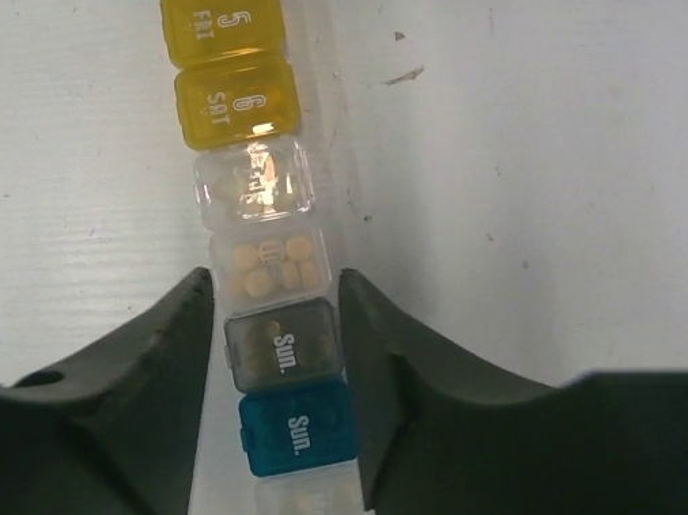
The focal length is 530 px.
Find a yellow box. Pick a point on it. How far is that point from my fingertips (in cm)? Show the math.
Where the fingertips would meet: pixel (277, 281), depth ~ 14.9 cm
Yellow box: pixel (223, 18), depth ~ 18.4 cm
Forward = object depth - fingertip depth = 18.4 - 14.9 = 3.5 cm
Right of the fingertips ~ -1.9 cm
Down from the fingertips ~ -8.8 cm
Total distance = sqrt(forward**2 + right**2 + down**2) = sqrt(3.5**2 + (-1.9)**2 + (-8.8)**2) = 9.7 cm
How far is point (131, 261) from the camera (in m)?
0.207
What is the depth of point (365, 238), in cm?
20.4
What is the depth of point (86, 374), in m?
0.077
